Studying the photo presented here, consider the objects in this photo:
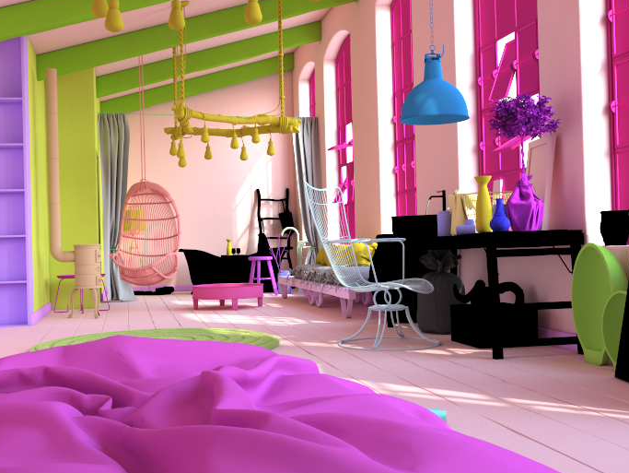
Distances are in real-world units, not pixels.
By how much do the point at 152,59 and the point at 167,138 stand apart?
2569 millimetres

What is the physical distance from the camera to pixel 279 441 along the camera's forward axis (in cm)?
136

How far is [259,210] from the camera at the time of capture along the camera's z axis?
14.2 meters

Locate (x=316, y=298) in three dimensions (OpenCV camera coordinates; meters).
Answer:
(0.02, 0.75, 9.92)

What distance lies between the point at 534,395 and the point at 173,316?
558 centimetres

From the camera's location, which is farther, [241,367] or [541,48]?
[541,48]

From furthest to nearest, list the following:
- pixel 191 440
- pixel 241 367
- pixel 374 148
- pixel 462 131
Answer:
pixel 374 148 > pixel 462 131 > pixel 241 367 > pixel 191 440

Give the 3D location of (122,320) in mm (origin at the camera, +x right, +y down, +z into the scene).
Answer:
(-2067, 900, 8673)

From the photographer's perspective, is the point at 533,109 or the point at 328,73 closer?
the point at 533,109

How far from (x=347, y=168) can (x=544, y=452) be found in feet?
29.9

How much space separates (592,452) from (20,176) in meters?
6.99

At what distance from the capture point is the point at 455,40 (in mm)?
7506

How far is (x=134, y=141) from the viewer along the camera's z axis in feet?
45.4

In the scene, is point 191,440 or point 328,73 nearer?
point 191,440

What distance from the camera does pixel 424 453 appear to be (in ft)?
4.83

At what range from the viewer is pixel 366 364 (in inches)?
204

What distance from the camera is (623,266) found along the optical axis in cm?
510

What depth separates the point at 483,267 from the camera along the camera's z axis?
703 centimetres

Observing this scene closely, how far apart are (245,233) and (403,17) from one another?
5.85 meters

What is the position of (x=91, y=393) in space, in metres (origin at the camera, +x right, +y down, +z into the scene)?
(-0.57, 0.40, 2.06)

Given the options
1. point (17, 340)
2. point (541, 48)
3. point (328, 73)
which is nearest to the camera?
point (541, 48)

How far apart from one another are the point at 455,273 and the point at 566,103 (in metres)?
2.23

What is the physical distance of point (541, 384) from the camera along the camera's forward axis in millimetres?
4376
